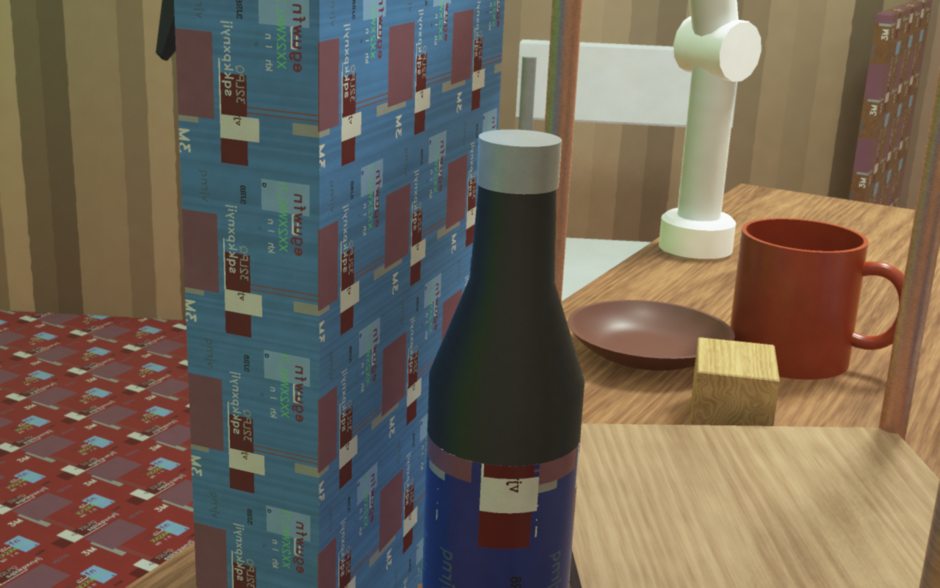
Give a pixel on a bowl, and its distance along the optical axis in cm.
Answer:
(645,332), 89.3 cm

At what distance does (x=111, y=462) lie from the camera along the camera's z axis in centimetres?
239.3

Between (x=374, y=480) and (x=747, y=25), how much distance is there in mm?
678

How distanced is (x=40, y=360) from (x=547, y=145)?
2683 millimetres

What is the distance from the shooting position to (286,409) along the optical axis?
439 mm

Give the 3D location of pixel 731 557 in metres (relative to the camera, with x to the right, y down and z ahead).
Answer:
(0.125, 0.126, 0.570)

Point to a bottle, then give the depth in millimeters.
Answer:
[505,389], 431 millimeters

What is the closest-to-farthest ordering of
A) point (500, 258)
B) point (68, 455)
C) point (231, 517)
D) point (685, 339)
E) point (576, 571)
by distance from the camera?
point (500, 258)
point (231, 517)
point (576, 571)
point (685, 339)
point (68, 455)

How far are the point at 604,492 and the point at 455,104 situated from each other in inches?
9.08

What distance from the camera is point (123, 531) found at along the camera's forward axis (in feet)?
7.04

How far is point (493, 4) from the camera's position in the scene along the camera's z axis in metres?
0.54

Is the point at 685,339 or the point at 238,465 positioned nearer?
the point at 238,465

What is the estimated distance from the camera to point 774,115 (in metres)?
2.93

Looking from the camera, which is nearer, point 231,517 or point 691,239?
point 231,517

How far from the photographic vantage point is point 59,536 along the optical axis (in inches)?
83.47

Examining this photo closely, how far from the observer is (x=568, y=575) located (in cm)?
47.8

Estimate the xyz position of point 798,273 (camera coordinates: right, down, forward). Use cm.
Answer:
(22.3, -1.4, 80.8)

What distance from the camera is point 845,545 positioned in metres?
0.59

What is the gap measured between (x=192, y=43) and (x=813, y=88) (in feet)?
8.84
